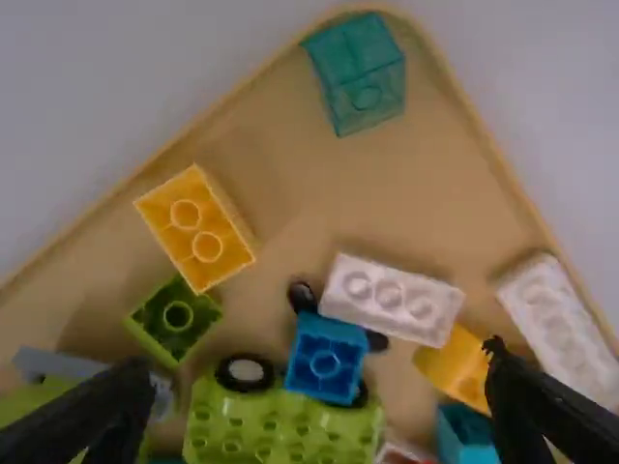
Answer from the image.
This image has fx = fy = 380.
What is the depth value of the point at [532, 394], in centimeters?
About 7.5 cm.

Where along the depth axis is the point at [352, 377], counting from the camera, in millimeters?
About 175 mm.

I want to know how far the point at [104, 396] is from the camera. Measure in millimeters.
About 75 mm.

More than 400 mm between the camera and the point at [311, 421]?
No.

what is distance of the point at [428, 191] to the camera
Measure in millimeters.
About 184 mm.

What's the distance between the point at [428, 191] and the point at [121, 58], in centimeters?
About 15.6 cm.

